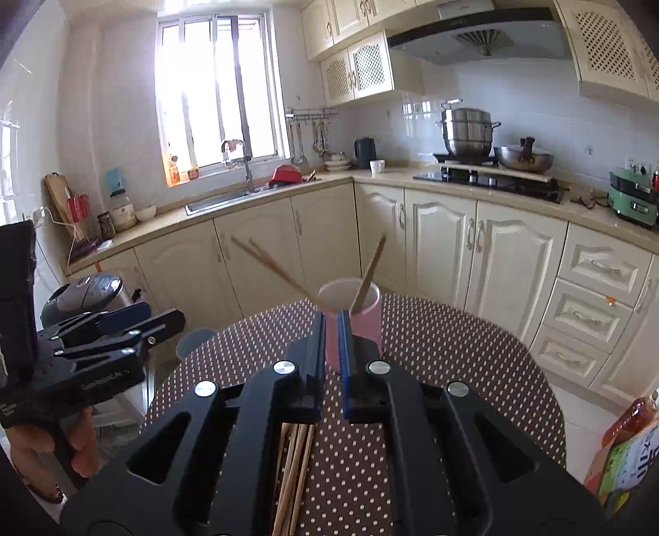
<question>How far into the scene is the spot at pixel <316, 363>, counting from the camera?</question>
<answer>roughly 0.086 meters</answer>
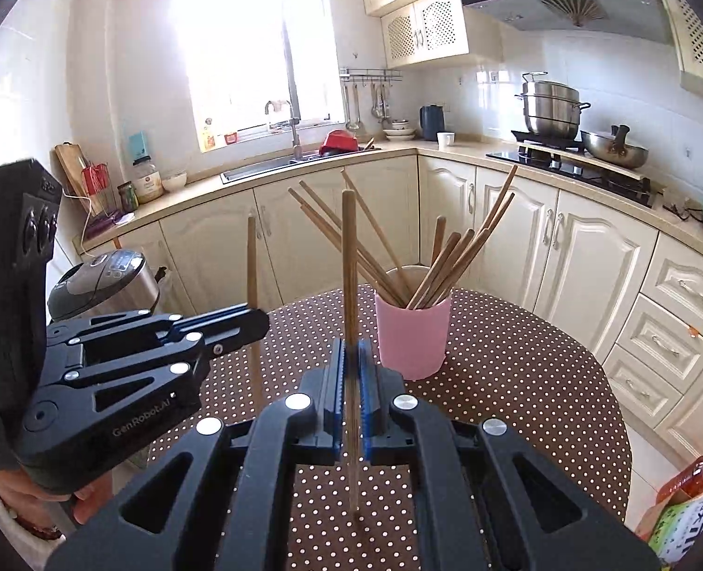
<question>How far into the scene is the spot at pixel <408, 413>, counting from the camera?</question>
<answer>roughly 0.077 meters</answer>
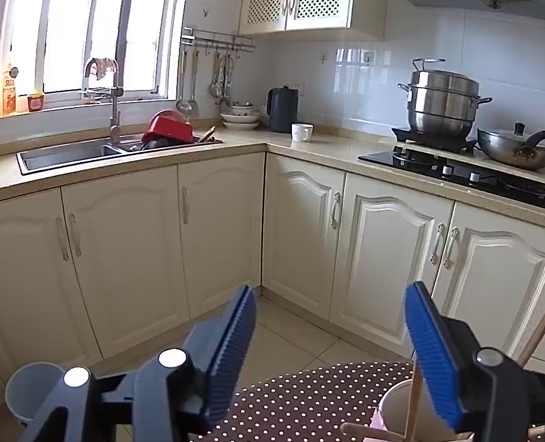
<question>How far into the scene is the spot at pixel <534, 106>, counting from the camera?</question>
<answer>roughly 1.084 meters</answer>
